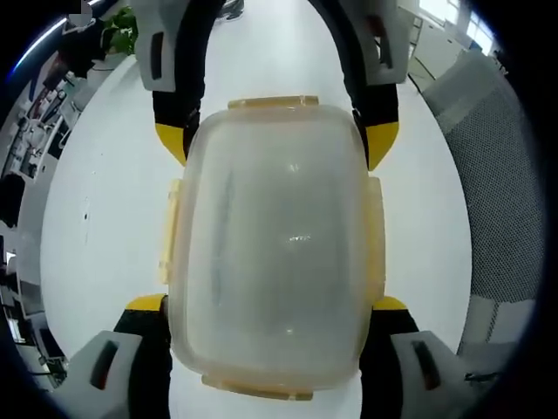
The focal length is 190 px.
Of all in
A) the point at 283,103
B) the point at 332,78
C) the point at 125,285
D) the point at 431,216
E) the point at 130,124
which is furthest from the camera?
the point at 130,124

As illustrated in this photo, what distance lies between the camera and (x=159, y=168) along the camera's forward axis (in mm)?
199

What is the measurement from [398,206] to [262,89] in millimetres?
218

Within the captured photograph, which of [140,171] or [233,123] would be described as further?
[140,171]

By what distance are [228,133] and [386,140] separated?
0.096 meters

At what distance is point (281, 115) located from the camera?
106 millimetres

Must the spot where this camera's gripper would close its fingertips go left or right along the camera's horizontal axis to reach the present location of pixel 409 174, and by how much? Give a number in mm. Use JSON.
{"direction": "right", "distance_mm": 146}

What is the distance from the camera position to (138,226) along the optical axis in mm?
182

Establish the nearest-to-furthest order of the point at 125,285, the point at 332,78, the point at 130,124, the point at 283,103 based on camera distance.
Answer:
the point at 283,103, the point at 125,285, the point at 332,78, the point at 130,124

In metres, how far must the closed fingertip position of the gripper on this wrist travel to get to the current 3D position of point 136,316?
0.091

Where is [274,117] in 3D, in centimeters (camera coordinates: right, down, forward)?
(0.0, -5.9, 10.7)

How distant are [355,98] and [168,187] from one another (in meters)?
0.201

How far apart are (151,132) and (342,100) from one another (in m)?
0.281

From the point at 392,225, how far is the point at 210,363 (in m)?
0.176

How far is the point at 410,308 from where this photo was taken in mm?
121

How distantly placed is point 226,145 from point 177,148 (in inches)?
1.42

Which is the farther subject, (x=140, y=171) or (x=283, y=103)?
(x=140, y=171)

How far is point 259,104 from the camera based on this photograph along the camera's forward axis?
10.9cm

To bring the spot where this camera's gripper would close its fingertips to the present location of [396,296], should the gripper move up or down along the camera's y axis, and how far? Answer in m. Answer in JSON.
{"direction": "down", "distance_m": 0.028}

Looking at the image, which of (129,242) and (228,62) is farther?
(228,62)

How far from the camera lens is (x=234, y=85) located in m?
0.223

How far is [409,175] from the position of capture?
0.155 metres

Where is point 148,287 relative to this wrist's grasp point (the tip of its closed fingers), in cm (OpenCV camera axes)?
(-13.9, 3.6, 3.6)

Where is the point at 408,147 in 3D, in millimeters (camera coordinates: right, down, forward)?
(156, -74, 163)

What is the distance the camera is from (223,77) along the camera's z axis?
23.4cm

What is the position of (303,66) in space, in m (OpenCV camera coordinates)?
(0.046, -0.222, 0.218)

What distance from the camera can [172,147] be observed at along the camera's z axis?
4.19 inches
